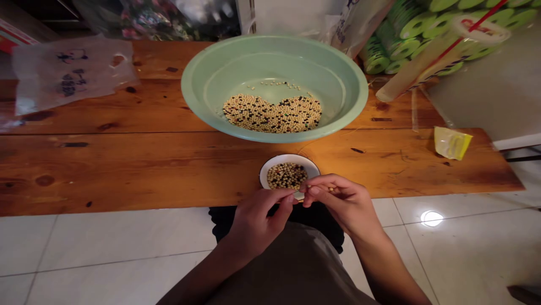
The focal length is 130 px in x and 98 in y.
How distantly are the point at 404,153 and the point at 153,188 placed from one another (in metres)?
0.575

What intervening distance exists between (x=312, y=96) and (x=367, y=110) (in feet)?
0.523

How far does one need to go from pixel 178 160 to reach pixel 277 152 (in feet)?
0.728

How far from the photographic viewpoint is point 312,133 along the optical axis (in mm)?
212

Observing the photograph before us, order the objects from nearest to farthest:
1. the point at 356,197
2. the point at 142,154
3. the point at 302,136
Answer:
1. the point at 356,197
2. the point at 302,136
3. the point at 142,154

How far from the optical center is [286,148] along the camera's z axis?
31.2cm

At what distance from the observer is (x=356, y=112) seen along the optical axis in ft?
0.762

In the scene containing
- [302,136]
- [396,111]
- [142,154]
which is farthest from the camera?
[396,111]

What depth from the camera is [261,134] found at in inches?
8.24

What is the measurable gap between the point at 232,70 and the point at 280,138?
300 mm

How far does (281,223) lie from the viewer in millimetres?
163

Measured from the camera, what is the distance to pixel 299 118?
1.115 feet

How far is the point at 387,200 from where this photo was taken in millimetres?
738

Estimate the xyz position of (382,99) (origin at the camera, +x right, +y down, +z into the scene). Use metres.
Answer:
(0.306, -0.206, 0.377)

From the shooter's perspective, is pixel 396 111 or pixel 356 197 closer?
pixel 356 197

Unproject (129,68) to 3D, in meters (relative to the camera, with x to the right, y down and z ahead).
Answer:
(-0.397, -0.310, 0.363)

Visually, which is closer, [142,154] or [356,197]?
[356,197]

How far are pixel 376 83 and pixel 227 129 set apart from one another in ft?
1.586

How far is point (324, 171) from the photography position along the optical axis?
0.986ft

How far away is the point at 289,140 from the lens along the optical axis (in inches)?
8.26

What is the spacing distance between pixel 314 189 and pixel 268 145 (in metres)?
0.176

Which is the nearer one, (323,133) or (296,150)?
(323,133)

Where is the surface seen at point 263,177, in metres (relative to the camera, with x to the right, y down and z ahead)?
(-0.021, 0.059, 0.253)
